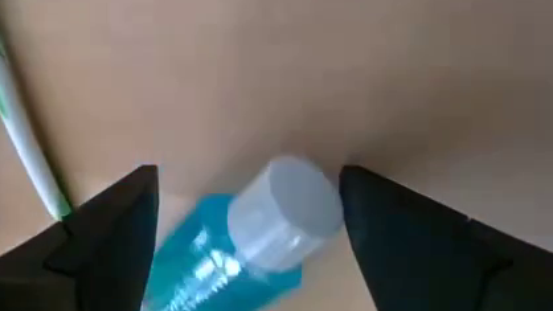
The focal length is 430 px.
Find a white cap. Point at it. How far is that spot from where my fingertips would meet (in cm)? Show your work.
Where the fingertips would meet: pixel (256, 183), depth ≈ 10.9 cm
White cap: pixel (286, 211), depth ≈ 9.6 cm
Ahead = object depth - fingertip depth = 9.6 - 10.9 = -1.3 cm
Right of the fingertips ≈ 0.6 cm
Down from the fingertips ≈ 0.4 cm
Total distance = √(ahead² + right² + down²) = √((-1.3)² + 0.6² + 0.4²) = 1.5 cm
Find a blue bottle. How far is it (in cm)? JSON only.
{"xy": [226, 264], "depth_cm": 10.8}
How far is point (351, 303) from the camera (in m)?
0.126
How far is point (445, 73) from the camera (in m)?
0.085
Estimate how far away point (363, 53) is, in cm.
9.1
